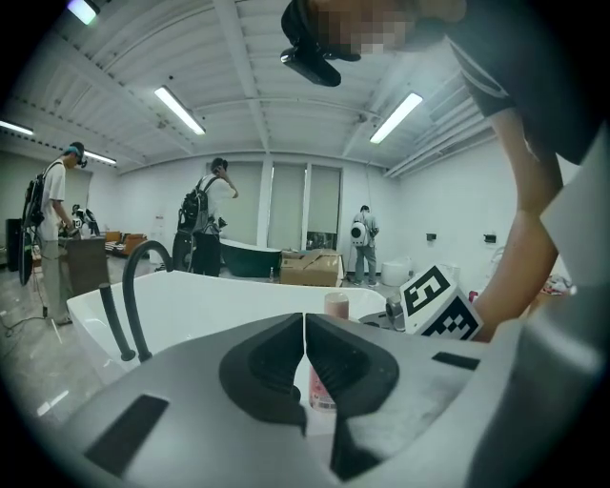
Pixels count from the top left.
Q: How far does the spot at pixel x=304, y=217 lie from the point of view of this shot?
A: 3.404 meters
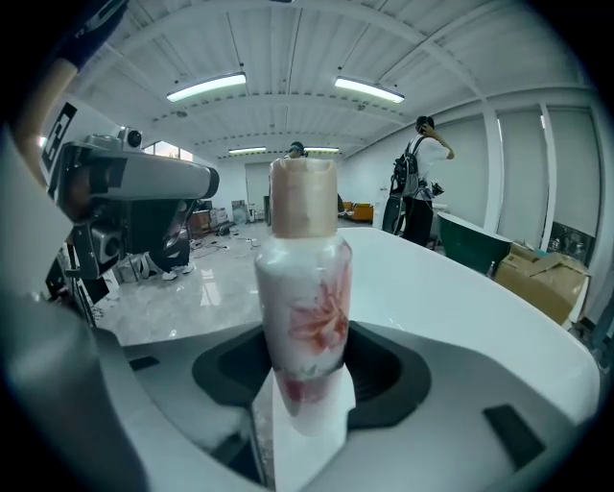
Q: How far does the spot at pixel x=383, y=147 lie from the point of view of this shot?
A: 3.620 meters
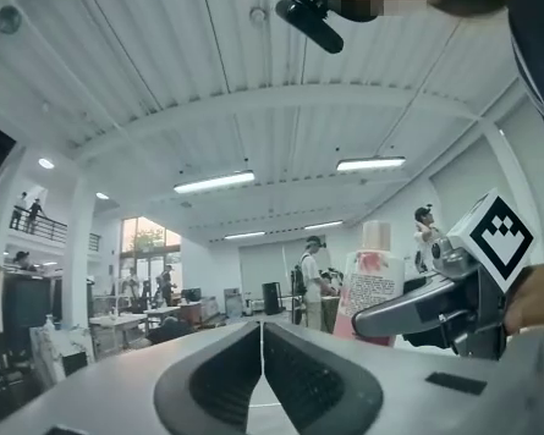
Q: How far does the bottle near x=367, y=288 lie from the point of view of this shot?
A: 0.167 meters
